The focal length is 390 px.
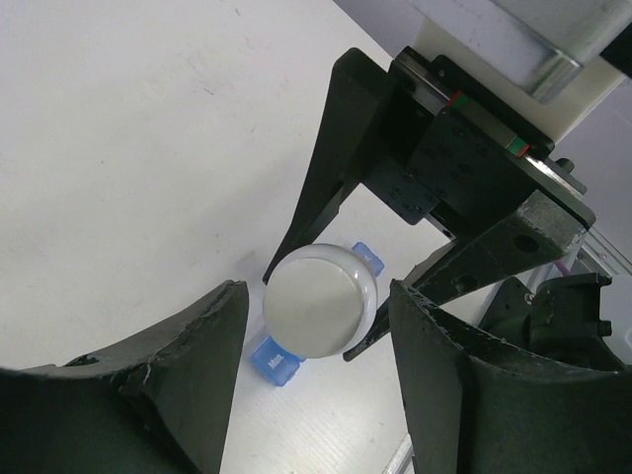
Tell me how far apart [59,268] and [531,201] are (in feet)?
1.17

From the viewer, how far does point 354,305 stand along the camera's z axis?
14.7cm

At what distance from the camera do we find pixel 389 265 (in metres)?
0.45

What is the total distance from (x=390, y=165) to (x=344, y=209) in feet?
0.89

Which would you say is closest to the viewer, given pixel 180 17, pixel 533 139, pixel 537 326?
pixel 533 139

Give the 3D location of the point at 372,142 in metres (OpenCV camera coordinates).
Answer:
(0.025, -0.043, 0.169)

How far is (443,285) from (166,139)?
0.35 metres

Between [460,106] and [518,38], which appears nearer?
[518,38]

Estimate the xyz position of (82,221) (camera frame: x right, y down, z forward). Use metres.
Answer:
(-0.213, -0.017, 0.349)

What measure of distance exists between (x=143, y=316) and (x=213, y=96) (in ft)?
0.87

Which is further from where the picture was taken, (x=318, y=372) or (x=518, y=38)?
(x=318, y=372)

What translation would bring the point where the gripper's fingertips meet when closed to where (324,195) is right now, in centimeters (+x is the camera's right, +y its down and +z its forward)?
(0.3, -3.8, 2.1)

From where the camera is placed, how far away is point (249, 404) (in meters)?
0.34

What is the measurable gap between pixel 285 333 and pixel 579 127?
58.4 centimetres

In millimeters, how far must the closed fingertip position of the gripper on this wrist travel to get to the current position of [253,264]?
250

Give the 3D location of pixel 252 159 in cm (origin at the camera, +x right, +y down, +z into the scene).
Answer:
(-7.3, -9.2, 43.8)

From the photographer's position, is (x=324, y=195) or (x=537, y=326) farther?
(x=537, y=326)

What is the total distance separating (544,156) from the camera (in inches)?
5.05

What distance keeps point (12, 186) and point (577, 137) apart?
687mm

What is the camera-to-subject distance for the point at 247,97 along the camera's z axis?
18.50 inches

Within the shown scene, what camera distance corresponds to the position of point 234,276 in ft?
1.25

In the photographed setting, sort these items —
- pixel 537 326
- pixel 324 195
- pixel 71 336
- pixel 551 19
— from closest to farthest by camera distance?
pixel 551 19 → pixel 324 195 → pixel 71 336 → pixel 537 326

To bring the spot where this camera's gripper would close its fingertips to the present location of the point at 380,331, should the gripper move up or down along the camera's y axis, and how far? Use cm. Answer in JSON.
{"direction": "down", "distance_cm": 2.4}

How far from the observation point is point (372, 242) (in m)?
0.45

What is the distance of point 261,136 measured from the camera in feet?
1.49

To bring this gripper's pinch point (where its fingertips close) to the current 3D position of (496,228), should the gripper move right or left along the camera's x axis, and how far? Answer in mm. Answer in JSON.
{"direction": "right", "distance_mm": 61}

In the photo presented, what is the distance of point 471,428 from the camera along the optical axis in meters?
0.07
